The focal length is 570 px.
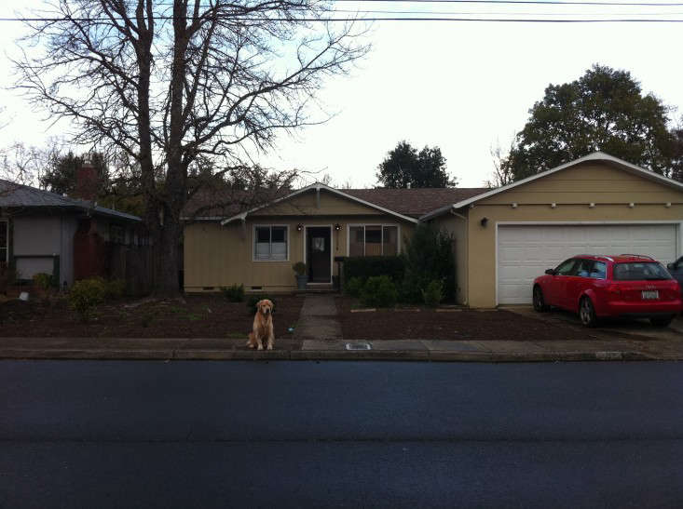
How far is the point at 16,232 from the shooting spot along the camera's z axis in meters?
17.8

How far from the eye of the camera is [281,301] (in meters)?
17.9

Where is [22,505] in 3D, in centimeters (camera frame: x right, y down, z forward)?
(-217, 171, 388)

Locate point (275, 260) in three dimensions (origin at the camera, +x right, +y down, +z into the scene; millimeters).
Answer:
(-2505, 212, 21578)

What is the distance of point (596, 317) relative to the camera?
1188 centimetres

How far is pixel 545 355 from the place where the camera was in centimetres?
945

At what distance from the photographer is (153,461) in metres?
4.75

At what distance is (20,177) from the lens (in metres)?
14.5

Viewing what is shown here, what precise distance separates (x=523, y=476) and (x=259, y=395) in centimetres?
349

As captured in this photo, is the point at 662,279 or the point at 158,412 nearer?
the point at 158,412

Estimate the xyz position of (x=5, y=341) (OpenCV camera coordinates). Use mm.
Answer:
(-6109, 1574, 10352)

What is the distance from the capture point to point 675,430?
5664 millimetres

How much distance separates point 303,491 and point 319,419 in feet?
6.14

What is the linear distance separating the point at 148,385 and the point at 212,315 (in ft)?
21.4

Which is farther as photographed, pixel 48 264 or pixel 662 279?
pixel 48 264

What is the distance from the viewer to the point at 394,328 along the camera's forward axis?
11812 mm

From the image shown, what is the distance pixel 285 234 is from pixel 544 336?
12.3m

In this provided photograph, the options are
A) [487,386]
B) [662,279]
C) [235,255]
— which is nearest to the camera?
[487,386]

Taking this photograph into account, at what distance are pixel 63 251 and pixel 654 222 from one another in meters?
17.7

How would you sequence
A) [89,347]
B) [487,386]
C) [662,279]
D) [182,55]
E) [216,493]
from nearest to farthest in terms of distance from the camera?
[216,493]
[487,386]
[89,347]
[662,279]
[182,55]

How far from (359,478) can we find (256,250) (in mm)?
17653

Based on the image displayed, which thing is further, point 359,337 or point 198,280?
point 198,280

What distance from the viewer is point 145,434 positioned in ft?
17.9
